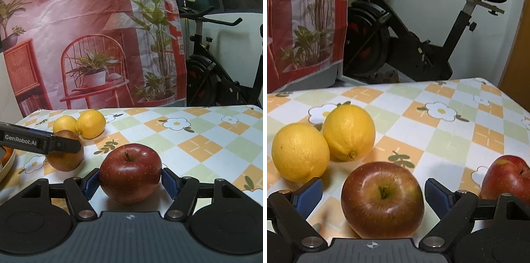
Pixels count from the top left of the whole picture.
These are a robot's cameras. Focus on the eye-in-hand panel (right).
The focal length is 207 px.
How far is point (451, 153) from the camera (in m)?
0.249
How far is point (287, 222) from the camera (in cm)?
7.1
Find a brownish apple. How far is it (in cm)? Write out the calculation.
Location: (382, 200)
Opposite edges: (340, 199), (423, 199)
Size in pixels = 423 - 340 = 83 px
Physical size: about 5.6 cm
Depth = focal length * physical size / size in pixels = 207 * 5.6 / 83 = 14.0 cm
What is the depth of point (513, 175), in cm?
15.0
